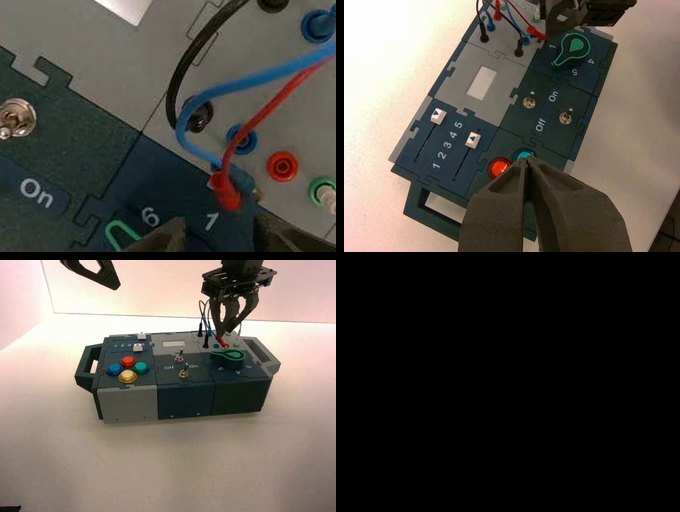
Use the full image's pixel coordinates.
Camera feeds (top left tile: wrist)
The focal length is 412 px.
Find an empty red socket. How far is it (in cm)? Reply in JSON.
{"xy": [284, 165], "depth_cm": 18.4}
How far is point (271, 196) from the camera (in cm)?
18.9
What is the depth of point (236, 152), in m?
0.18
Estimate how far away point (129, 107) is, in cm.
17.9
